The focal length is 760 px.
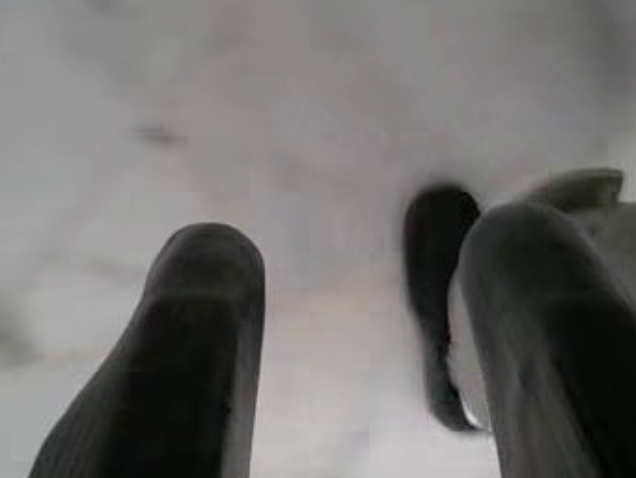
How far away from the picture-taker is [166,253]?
0.096m

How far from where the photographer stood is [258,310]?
90 millimetres

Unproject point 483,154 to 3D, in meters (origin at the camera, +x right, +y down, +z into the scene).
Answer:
(0.128, -0.065, 0.583)

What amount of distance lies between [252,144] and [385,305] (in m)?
0.165

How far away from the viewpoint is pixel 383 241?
59.4 centimetres

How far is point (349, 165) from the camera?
1.951 ft

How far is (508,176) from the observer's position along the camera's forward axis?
22.92 inches

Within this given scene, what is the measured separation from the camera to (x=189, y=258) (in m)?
0.086

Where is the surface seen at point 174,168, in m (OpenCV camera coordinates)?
(-0.117, -0.057, 0.620)

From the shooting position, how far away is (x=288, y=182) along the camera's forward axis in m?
0.603

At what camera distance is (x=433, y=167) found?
58.7cm

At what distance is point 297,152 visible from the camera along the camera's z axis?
600 millimetres

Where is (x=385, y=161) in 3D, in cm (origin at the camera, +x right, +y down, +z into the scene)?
(5.3, -6.0, 59.1)
